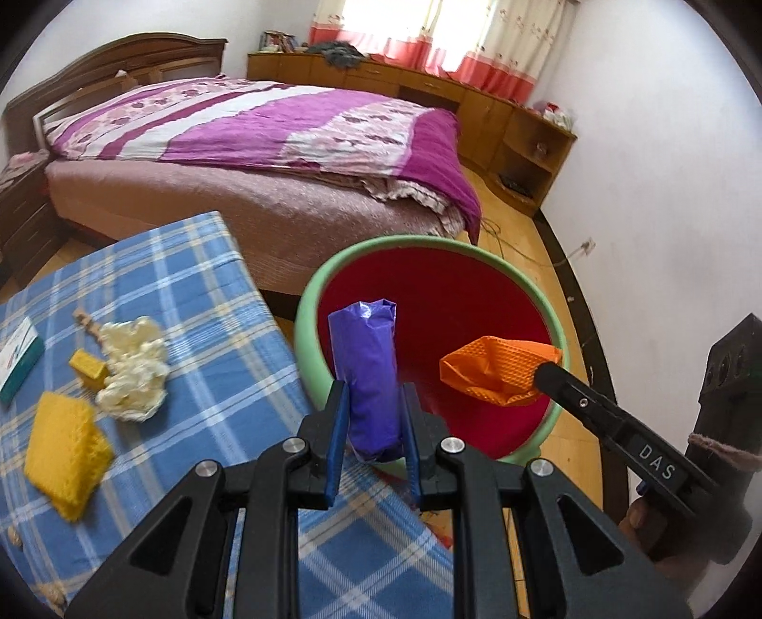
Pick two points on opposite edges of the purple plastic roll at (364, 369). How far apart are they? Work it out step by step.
Physical size ≈ 6.9 cm
Edge pixels: (361, 301), (368, 461)
Apparent size = √((368 - 361)² + (461 - 301)²) = 160 px
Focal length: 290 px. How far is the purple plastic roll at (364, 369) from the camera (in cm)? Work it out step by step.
Distance = focal length · physical size / apparent size = 290 · 6.9 / 160 = 12.5 cm
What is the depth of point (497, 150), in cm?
212.2
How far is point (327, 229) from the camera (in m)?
0.596
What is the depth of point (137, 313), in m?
0.200
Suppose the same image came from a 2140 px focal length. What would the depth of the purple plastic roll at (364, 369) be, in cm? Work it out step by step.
Distance = focal length · physical size / apparent size = 2140 · 6.9 / 160 = 92.3 cm
